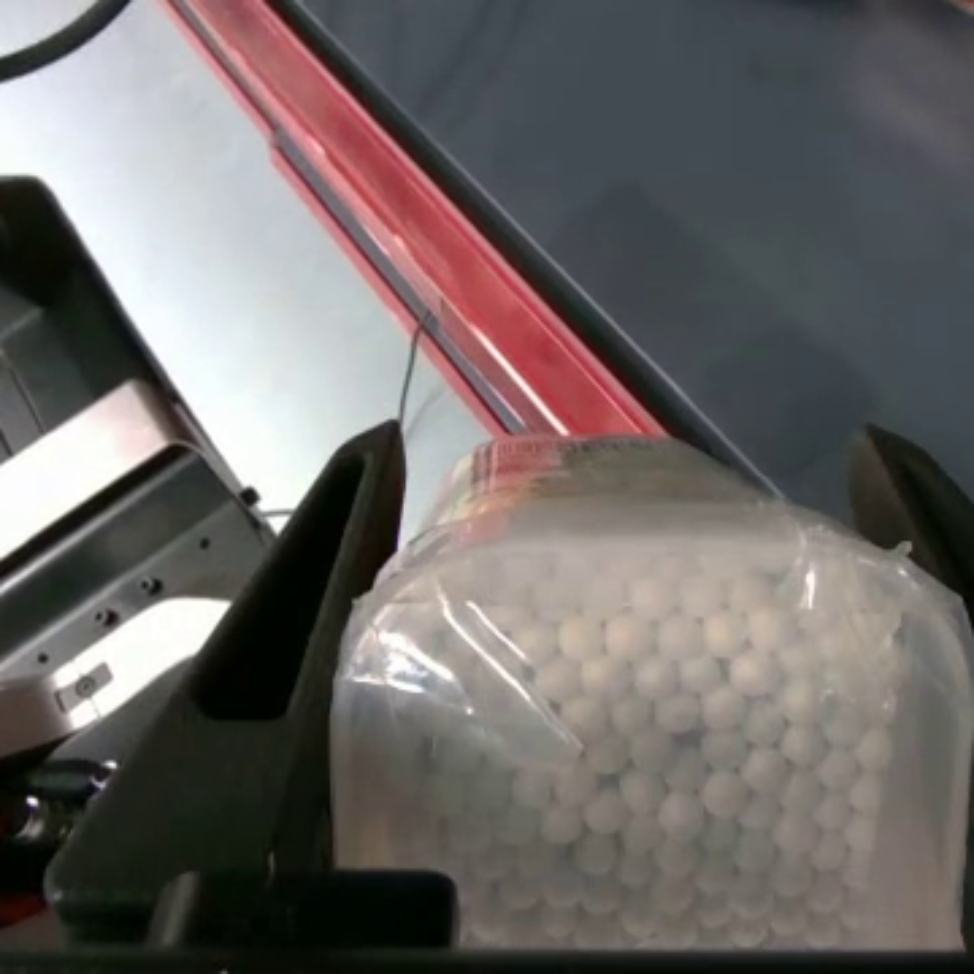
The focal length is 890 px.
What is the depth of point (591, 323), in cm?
27.6
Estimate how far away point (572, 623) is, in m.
0.089
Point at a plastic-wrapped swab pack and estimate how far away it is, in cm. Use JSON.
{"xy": [650, 739], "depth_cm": 8.8}
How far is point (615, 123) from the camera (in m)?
0.299
